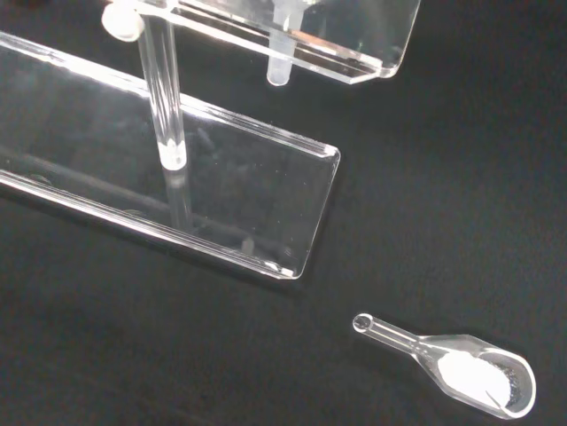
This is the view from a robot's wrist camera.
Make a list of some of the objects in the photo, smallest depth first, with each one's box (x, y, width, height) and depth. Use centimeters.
1. clear glass weighing funnel: [133, 0, 287, 84], 16.6 cm
2. translucent plastic microtube: [268, 0, 51, 86], 16.8 cm
3. translucent plastic microtube: [138, 16, 49, 154], 24.1 cm
4. white powder: [438, 351, 73, 57], 30.8 cm
5. clear glass weighing funnel: [353, 313, 183, 107], 30.9 cm
6. clear glass weighing funnel: [0, 32, 340, 248], 34.4 cm

